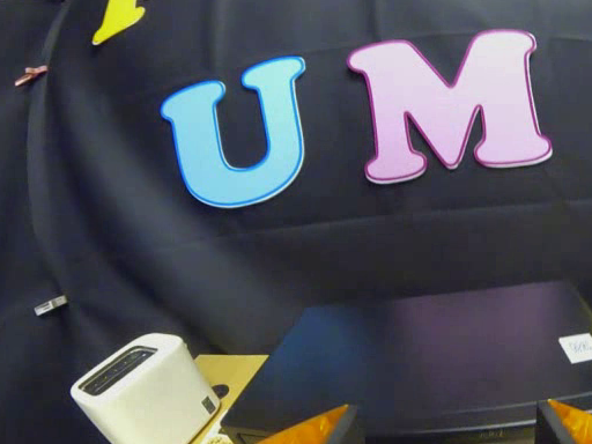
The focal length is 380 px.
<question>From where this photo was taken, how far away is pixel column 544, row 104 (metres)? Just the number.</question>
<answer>0.558</answer>
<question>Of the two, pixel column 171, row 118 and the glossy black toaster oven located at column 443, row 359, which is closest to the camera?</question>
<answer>glossy black toaster oven located at column 443, row 359</answer>
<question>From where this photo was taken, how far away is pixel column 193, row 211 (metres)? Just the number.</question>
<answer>0.797</answer>
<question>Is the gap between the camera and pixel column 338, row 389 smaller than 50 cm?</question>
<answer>yes</answer>
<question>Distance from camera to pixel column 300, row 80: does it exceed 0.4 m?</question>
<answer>yes</answer>
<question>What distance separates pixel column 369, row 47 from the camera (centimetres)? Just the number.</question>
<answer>63.6</answer>
